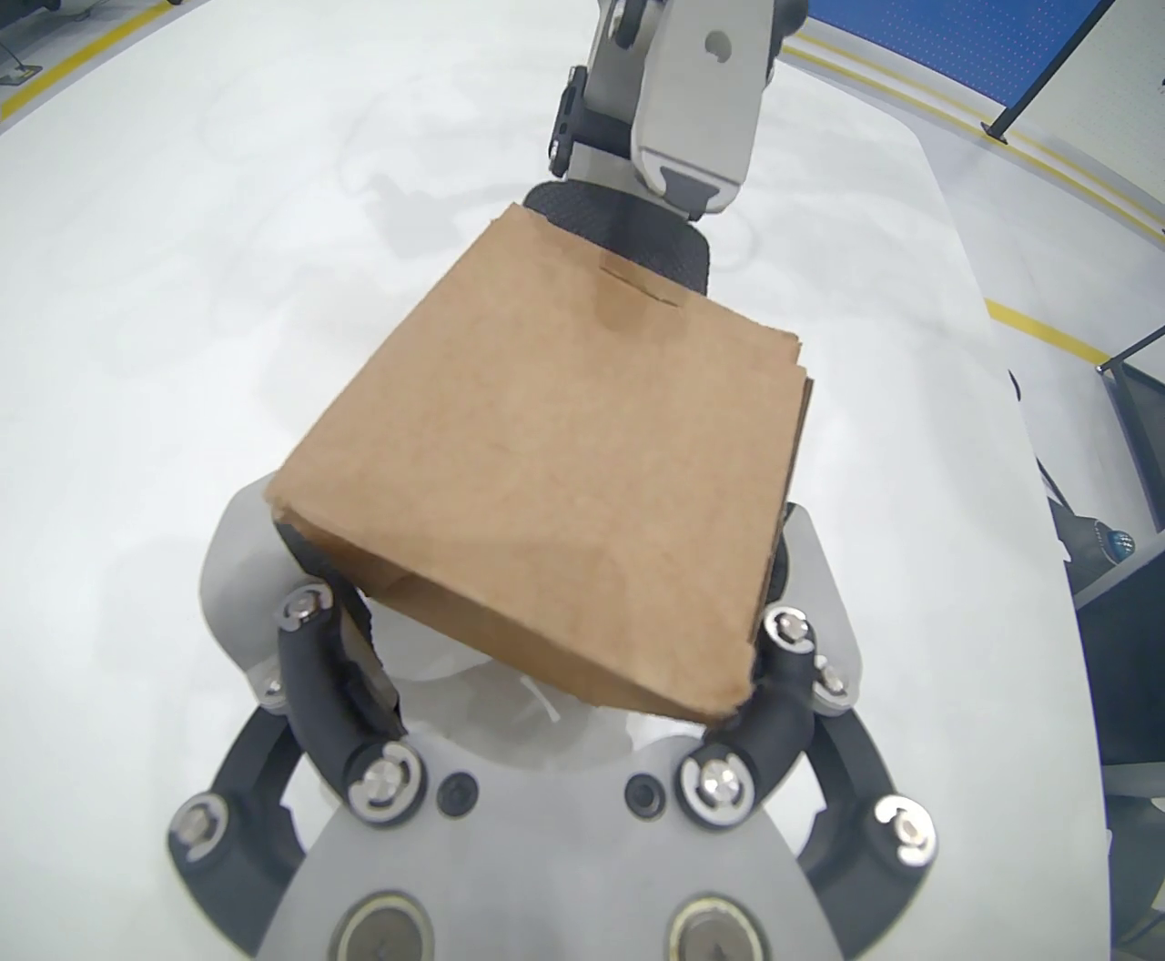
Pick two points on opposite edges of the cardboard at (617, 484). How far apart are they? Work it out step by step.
Actual span ≈ 8.6 cm
Edge pixels: (365, 365), (770, 557)
Span in pixels = √((770 − 365)² + (557 − 365)²) = 448 px
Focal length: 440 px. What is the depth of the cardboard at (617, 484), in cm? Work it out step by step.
Distance = focal length × actual span / span in pixels = 440 × 8.6 / 448 = 8.4 cm
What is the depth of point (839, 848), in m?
0.06
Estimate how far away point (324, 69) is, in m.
0.25
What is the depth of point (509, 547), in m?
0.07
